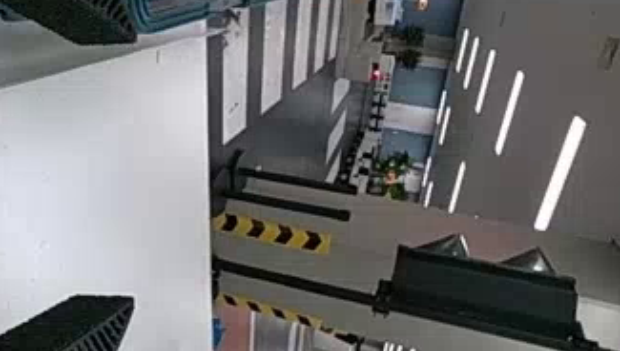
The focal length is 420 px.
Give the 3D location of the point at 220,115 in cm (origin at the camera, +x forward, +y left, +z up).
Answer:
(258.0, 56.6, 37.9)

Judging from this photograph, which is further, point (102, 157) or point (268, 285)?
point (268, 285)

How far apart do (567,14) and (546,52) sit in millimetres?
541

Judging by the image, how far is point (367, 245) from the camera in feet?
9.013

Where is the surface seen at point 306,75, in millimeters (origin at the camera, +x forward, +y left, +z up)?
(4671, 49, 1135)

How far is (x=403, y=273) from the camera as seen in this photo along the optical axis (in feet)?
5.953

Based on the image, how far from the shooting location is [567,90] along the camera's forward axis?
14.009ft

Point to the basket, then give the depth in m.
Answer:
(205, 0), 0.304 m

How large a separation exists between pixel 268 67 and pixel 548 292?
8.109ft

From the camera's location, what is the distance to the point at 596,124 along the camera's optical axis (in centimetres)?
355.5

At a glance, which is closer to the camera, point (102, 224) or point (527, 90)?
point (102, 224)

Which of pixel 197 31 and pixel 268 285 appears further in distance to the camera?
pixel 268 285

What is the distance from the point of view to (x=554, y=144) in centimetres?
434.4

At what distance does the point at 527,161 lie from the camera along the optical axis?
5057 mm

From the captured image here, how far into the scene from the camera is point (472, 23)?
11092mm

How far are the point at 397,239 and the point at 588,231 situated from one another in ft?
5.568

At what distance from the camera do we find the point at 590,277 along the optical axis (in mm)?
2561

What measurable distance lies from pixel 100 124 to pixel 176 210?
23.7 cm
